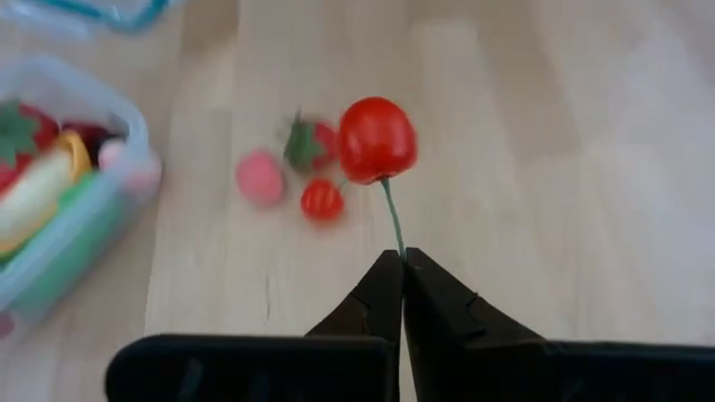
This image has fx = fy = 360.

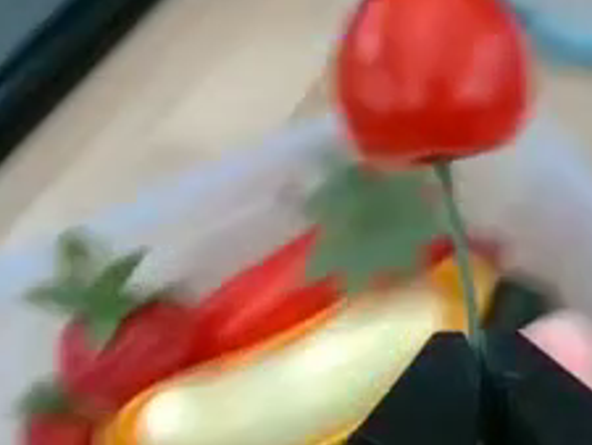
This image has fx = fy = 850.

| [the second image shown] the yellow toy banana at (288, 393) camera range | 19.9 cm |
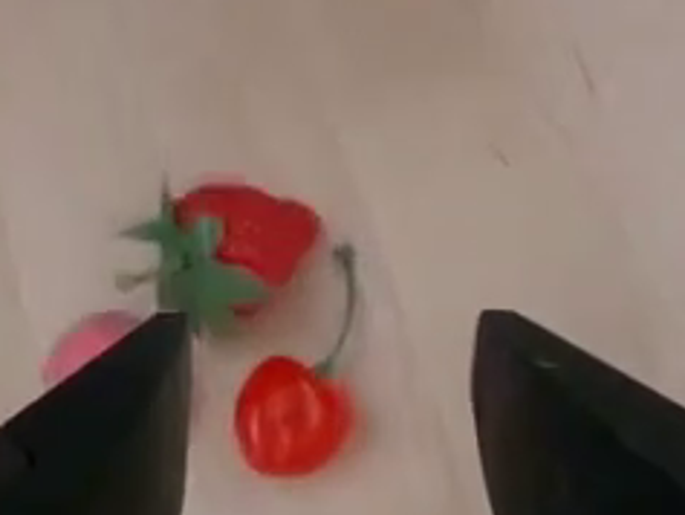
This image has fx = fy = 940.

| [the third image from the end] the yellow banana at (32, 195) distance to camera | 21.0 cm |
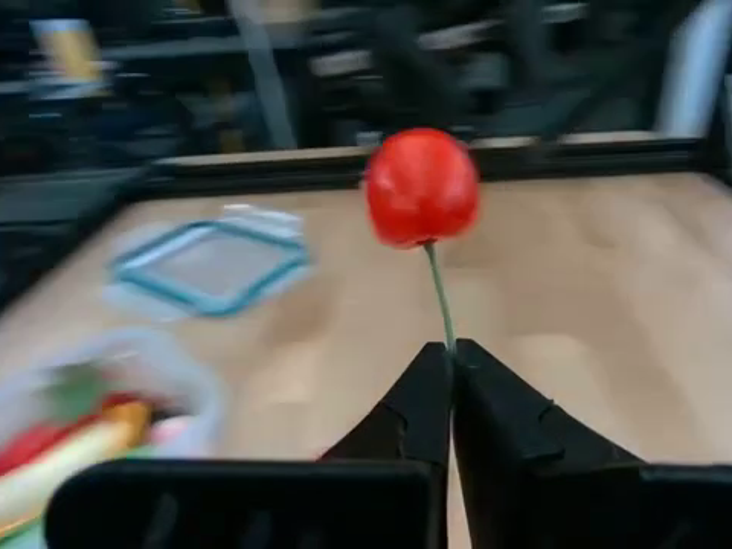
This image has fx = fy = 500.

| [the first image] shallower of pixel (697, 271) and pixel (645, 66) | pixel (697, 271) |
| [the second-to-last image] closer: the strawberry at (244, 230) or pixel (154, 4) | the strawberry at (244, 230) |
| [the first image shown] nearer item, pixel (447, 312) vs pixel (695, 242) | pixel (447, 312) |
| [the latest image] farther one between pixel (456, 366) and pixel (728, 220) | pixel (728, 220) |
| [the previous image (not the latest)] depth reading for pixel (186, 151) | 24.0 cm |
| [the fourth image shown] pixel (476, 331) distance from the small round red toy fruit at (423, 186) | 28.4 cm |
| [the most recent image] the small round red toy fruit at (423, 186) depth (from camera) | 9.2 cm |
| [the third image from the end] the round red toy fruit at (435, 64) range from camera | 9.4 cm |
